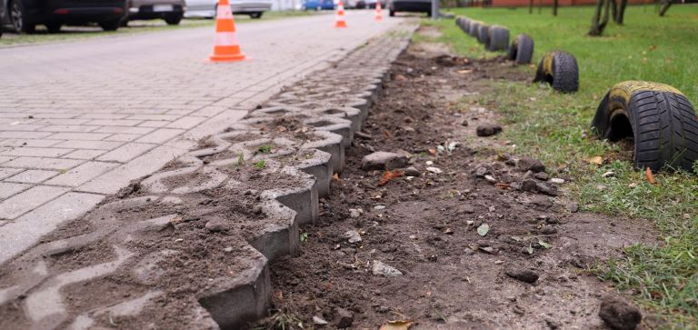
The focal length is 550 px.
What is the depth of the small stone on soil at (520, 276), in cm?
195.8
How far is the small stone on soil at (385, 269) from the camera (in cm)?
206.3
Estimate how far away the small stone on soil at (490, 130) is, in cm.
381.6
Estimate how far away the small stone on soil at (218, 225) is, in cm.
196.5
